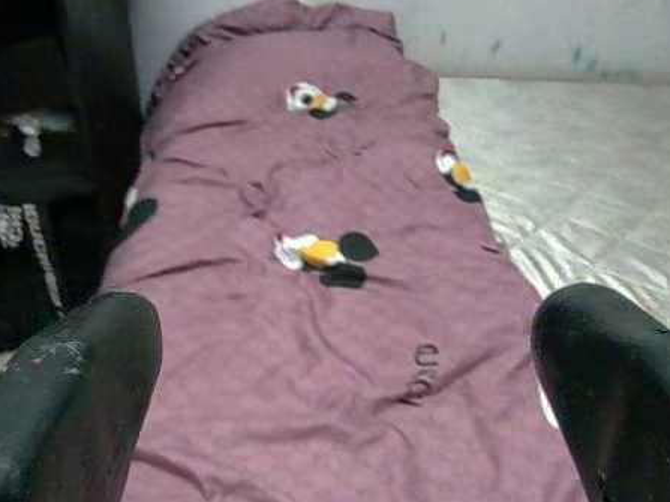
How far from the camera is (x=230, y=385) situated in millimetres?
546

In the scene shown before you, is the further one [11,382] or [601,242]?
[601,242]

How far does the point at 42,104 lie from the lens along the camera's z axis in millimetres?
992

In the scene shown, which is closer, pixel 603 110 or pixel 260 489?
pixel 260 489

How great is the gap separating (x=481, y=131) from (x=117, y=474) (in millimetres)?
1107

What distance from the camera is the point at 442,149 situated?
961 millimetres

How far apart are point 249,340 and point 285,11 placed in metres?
0.840

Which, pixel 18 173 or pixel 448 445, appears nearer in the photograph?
pixel 448 445

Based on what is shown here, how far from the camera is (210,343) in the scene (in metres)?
0.595

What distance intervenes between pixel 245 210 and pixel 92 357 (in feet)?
2.417

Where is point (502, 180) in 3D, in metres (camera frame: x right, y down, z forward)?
(0.259, -0.108, 0.964)

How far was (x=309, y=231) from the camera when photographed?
2.507 feet

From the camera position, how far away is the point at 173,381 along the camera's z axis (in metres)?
0.547

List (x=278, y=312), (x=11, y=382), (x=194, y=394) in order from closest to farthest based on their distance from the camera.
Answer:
(x=11, y=382) < (x=194, y=394) < (x=278, y=312)

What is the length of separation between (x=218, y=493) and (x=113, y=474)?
0.401 metres

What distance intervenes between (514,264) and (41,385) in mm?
727

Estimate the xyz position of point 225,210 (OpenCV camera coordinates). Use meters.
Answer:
(-0.143, -0.052, 0.798)

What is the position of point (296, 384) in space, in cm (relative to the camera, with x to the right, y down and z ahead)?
(-3.6, 12.2, 54.9)

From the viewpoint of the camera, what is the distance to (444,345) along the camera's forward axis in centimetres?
59.8

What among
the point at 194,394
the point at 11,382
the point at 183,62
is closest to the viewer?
the point at 11,382

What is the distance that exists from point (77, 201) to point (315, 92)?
45.6 cm

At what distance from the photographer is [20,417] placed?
0.198ft

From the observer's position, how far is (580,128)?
116.5cm
